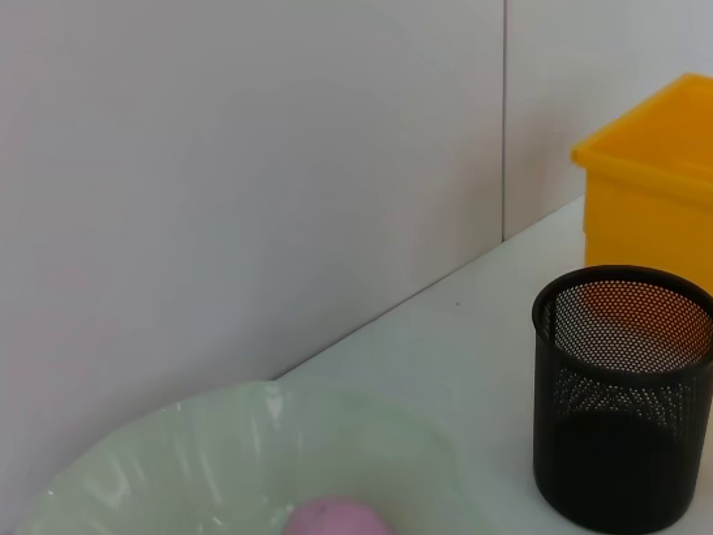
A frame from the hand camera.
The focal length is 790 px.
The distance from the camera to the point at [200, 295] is 42.9 centimeters.
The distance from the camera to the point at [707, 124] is 53.2 centimeters.
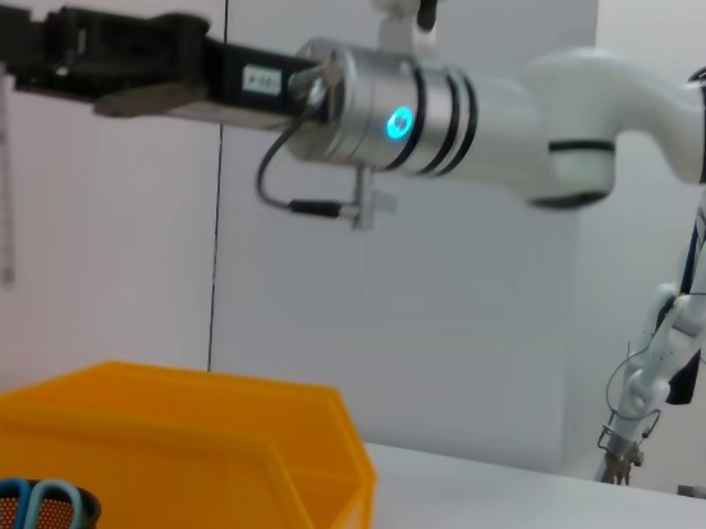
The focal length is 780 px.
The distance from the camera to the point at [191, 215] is 84.7 centimeters.
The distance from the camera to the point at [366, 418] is 86.6 centimeters.
